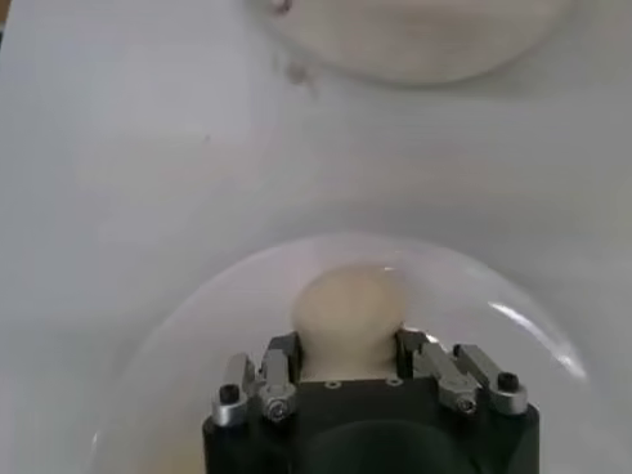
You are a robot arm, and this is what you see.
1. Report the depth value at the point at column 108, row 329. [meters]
0.272m, roughly.
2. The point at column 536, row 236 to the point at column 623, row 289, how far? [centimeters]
7.4cm
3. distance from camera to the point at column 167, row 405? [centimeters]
25.4cm from the camera.
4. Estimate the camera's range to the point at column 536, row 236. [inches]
Somewhere near 12.0in.
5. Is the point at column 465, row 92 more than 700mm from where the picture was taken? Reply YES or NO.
NO
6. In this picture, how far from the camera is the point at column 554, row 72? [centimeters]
Around 33.6cm.
